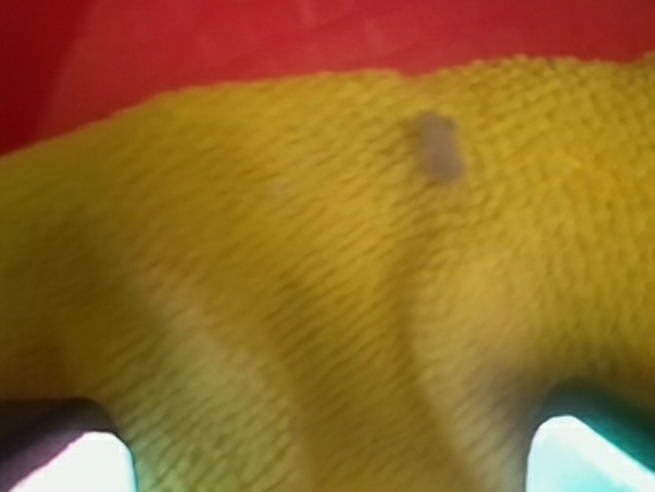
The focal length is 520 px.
Distance, the spot at pixel (220, 58) to the spot at pixel (310, 54) (mm)?
Answer: roughly 18 millimetres
distance the spot at pixel (520, 22) and the spot at pixel (468, 51)
I need it in mm.
Answer: roughly 12 millimetres
Tell me the distance from the viewpoint to the spot at pixel (468, 51). I need it in mm.
Answer: roughly 103 millimetres
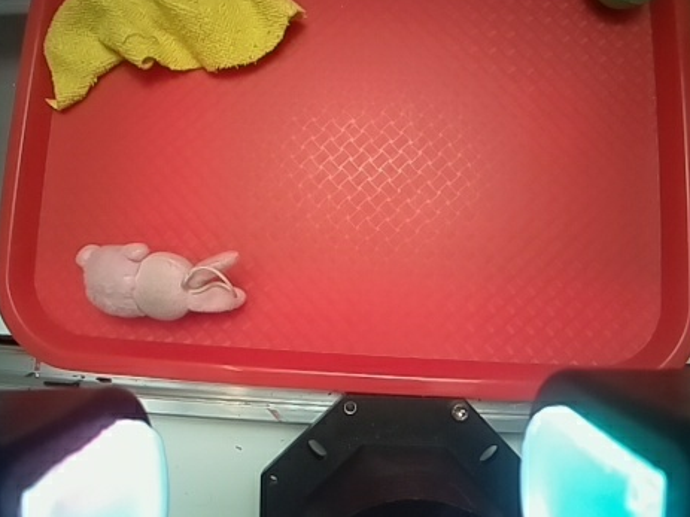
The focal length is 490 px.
Distance, the spot at pixel (592, 295) to the tray at (470, 173) (mm)?
Answer: roughly 101 millimetres
distance the yellow cloth at (164, 14) and the bunny at (157, 280)
I need it in mm.
Answer: roughly 161 millimetres
Tell me the distance from the viewpoint to the spot at pixel (51, 358). I need it in mm.
Answer: roughly 281 millimetres
